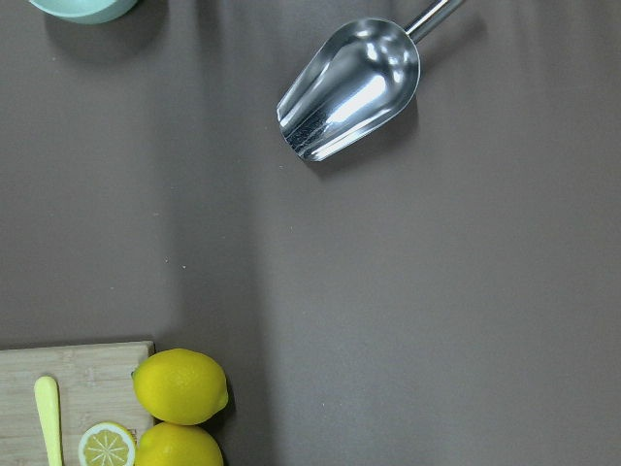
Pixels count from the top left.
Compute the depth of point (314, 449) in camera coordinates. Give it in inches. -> 18in.
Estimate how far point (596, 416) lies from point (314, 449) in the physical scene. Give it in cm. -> 28cm.
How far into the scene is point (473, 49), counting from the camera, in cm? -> 44cm.
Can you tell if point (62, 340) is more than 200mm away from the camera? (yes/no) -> Yes.
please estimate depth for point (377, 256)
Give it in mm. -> 449mm.
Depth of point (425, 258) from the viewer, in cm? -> 45cm.
